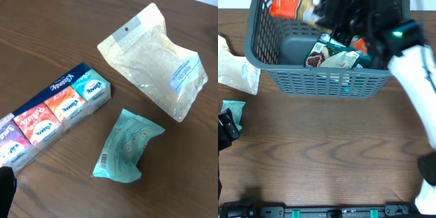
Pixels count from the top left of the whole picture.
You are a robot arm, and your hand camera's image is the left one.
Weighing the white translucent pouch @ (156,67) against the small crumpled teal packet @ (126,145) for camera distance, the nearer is the small crumpled teal packet.
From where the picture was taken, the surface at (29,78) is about 415 mm away.
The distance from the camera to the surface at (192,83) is 365 mm.
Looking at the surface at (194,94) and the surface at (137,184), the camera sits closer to the surface at (137,184).
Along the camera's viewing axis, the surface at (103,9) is 514 mm out.
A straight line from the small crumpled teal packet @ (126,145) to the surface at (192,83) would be 174 mm long.
